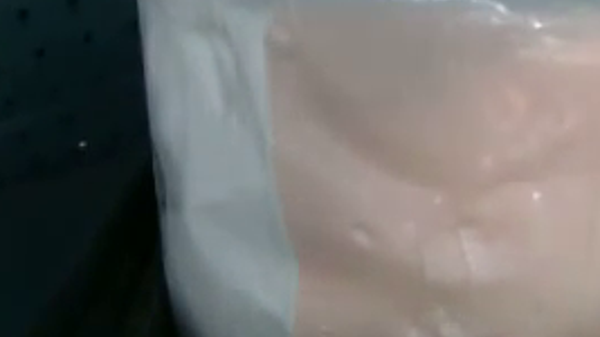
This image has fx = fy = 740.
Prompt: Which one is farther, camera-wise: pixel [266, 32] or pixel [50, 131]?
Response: pixel [50, 131]

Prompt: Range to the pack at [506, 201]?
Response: 7.0 centimeters

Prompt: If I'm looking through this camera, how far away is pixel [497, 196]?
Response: 7.0 centimeters

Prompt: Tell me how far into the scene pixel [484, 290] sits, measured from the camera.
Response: 7.3 centimeters

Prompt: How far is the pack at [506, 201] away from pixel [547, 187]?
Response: 0.4 centimeters

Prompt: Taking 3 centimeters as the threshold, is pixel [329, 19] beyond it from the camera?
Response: yes

